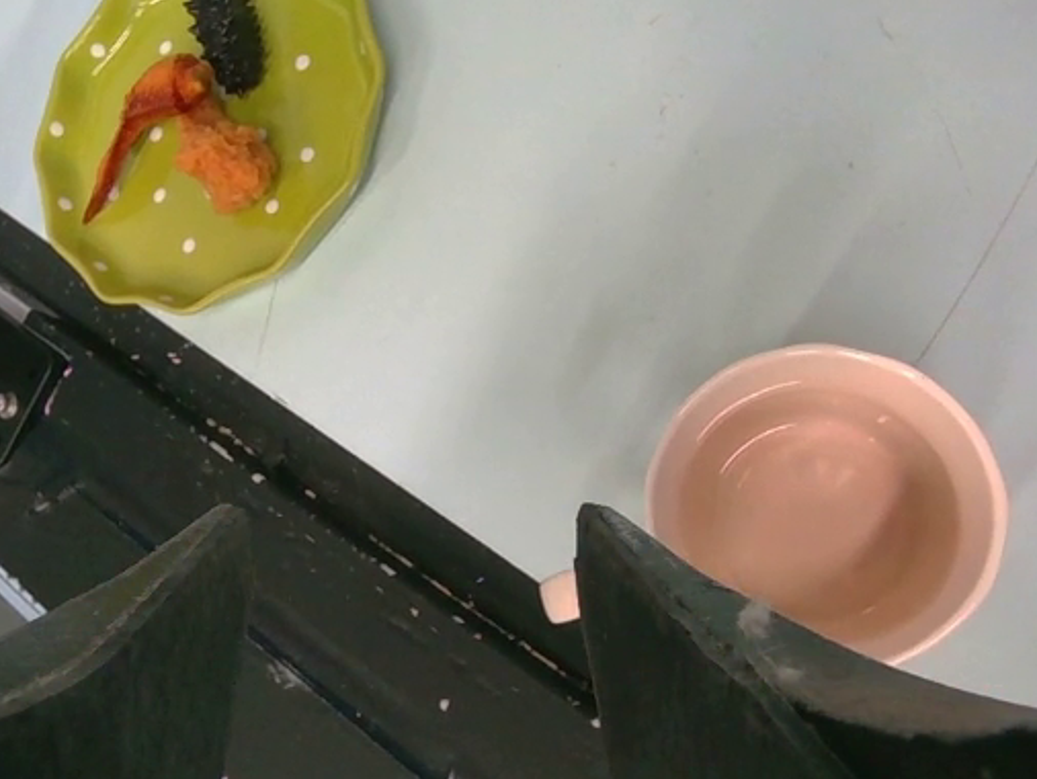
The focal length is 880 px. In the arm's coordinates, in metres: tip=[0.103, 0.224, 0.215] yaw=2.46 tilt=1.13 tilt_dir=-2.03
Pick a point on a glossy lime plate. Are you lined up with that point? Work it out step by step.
Glossy lime plate: at (164, 253)
Where the gripper would land if lowered straight down: (647, 566)
Offset right in the image ≈ -0.220 m
Offset up in the image ≈ 0.154 m
Image right, in the arm's axes = (cos(yaw), sin(yaw)) = (cos(2.46), sin(2.46)) = (-0.777, 0.630)
Image up, in the arm's axes = (-sin(yaw), cos(yaw)) = (-0.630, -0.777)
Move = offset right * image right + offset up * image up = -0.220 * (-0.777, 0.630) + 0.154 * (-0.630, -0.777) = (0.074, -0.258) m
Goal = tip + move = (0.103, 0.224) + (0.074, -0.258) = (0.177, -0.034) m
Distance to move = sqrt(0.074^2 + (-0.258)^2) = 0.268 m
Lined up (within 0.02 m)? 0.268 >= 0.02, so no
